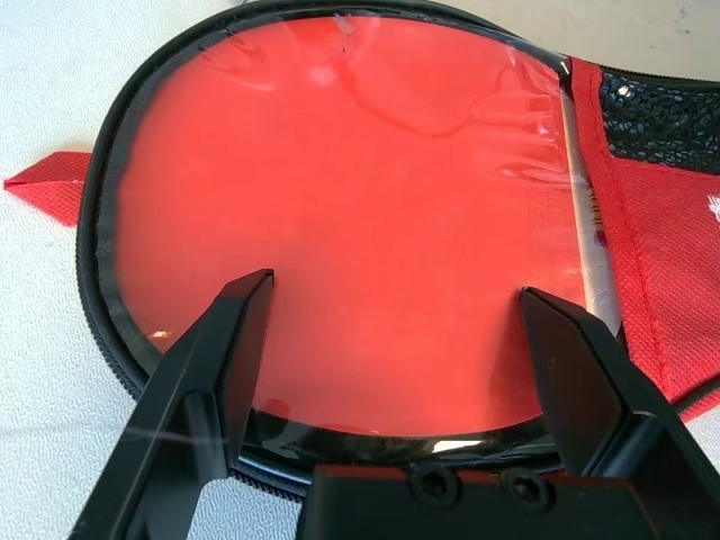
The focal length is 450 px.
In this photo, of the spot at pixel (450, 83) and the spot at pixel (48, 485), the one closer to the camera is the spot at pixel (48, 485).
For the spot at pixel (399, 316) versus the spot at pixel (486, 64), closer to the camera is the spot at pixel (399, 316).
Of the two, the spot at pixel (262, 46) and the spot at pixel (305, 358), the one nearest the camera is the spot at pixel (305, 358).
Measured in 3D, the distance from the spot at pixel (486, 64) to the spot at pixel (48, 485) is 8.2in.
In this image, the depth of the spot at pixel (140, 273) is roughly 5.3in.
